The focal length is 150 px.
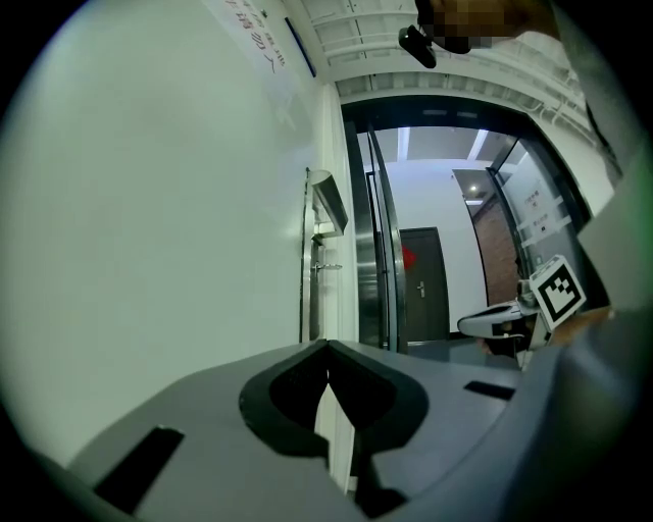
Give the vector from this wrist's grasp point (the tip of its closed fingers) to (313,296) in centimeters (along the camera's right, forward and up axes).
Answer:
(-2.6, 12.7, -0.1)

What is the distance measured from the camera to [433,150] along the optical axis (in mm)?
3003

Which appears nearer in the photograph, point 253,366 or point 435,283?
point 253,366

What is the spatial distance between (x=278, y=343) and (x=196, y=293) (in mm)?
107

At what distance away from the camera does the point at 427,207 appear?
3000 millimetres

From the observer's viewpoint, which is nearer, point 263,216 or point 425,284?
point 263,216

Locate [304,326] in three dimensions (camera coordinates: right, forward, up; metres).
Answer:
(-0.029, 0.209, -0.093)

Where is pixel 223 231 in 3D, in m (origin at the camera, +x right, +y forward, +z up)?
(-0.081, 0.109, 0.024)

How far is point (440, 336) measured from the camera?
93.20 inches

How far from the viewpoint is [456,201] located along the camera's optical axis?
2857mm

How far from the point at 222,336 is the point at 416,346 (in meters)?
3.335

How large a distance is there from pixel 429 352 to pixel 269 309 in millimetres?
3409

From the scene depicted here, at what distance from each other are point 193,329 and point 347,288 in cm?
28.8

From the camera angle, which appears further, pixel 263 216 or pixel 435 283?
pixel 435 283

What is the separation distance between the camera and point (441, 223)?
284.5 cm

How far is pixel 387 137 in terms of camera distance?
2.896 metres

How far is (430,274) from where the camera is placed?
269.6cm

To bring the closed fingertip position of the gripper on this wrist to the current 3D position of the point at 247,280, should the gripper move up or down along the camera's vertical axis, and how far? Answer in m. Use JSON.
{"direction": "up", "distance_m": 0.036}

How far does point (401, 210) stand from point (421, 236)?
72.8 cm

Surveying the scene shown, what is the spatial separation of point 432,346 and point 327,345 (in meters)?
3.392

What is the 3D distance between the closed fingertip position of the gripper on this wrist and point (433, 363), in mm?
68

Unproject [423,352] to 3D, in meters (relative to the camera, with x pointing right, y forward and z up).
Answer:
(1.865, 2.364, -1.714)

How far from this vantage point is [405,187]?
3.230m

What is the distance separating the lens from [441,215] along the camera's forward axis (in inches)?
113.43

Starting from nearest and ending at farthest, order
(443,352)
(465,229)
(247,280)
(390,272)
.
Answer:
(247,280) < (390,272) < (443,352) < (465,229)

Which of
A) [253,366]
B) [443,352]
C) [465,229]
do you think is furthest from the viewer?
[465,229]

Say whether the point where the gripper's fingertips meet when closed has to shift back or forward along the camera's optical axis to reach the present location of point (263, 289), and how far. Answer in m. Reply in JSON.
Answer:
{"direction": "forward", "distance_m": 0.039}
